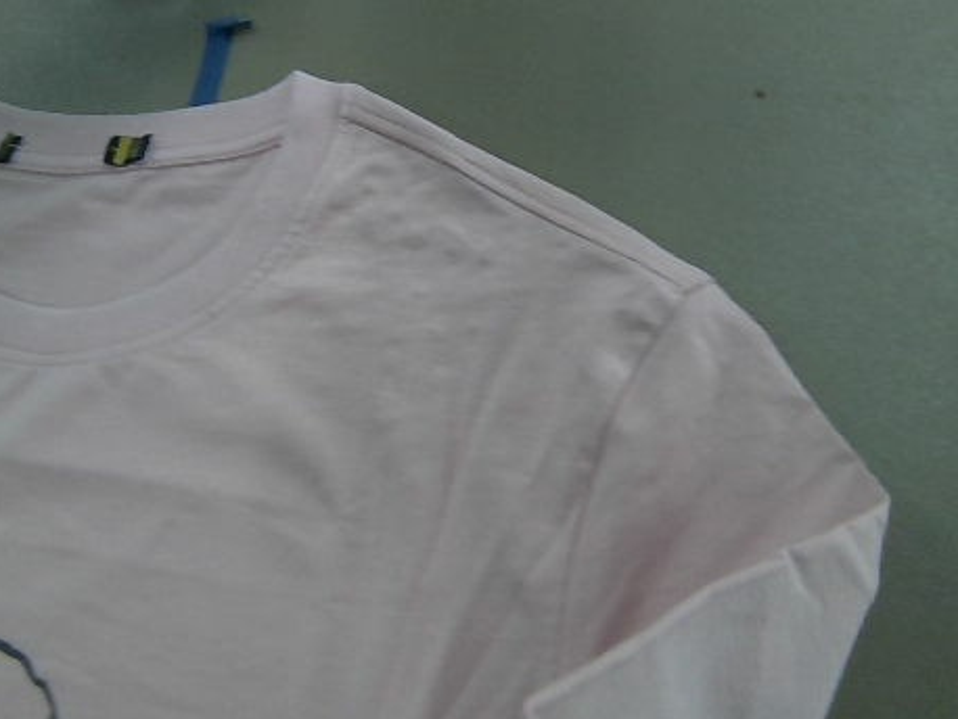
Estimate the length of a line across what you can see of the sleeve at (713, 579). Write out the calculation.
Actual size ≈ 7.5 cm
Edge pixels: (576, 532), (859, 629)
Size in pixels = √((859 − 576)² + (629 − 532)²) = 299 px
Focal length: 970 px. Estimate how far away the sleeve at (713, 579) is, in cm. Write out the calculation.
Depth = focal length × actual size ÷ size in pixels = 970 × 7.5 ÷ 299 = 24.3 cm
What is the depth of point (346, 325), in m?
0.296
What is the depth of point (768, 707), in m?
0.198
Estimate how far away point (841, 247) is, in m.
0.273
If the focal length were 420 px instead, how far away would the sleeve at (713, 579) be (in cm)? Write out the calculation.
Depth = focal length × actual size ÷ size in pixels = 420 × 7.5 ÷ 299 = 10.5 cm
